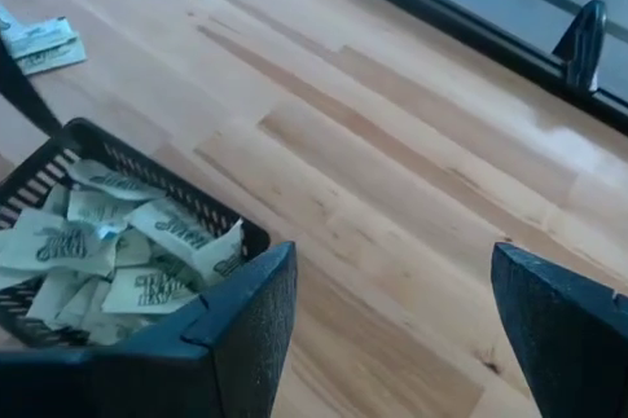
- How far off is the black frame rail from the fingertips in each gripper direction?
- 6.4 inches right, 0.8 inches up, 11.0 inches forward
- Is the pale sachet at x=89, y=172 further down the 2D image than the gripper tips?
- no
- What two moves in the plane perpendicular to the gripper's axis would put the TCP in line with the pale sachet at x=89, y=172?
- 7.3 inches left, 1.2 inches down
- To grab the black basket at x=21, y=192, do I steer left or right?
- left
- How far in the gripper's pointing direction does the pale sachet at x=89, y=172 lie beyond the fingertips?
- 6.1 inches
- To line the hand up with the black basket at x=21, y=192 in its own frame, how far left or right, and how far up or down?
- 8.6 inches left, 1.5 inches down
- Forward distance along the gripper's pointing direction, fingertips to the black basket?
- 5.5 inches
